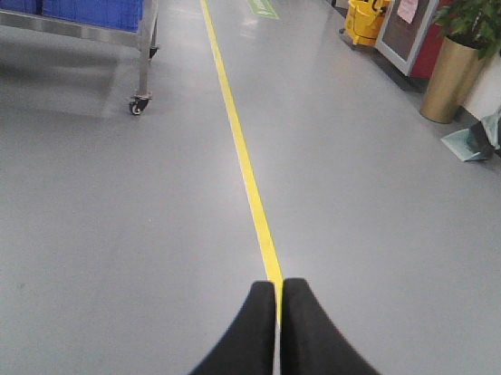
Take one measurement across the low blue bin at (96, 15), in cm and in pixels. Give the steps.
Actual span ≈ 40.8 cm
Edges: (45, 15), (141, 15)
Span in pixels = 141 - 45 = 96 px
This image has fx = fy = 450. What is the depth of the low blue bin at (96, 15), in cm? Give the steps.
Depth = focal length × actual span / span in pixels = 450 × 40.8 / 96 = 191.2 cm
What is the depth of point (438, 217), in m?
2.10
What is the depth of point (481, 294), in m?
1.71
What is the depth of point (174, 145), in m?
2.08
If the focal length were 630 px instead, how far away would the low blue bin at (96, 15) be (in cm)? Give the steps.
Depth = focal length × actual span / span in pixels = 630 × 40.8 / 96 = 267.8 cm
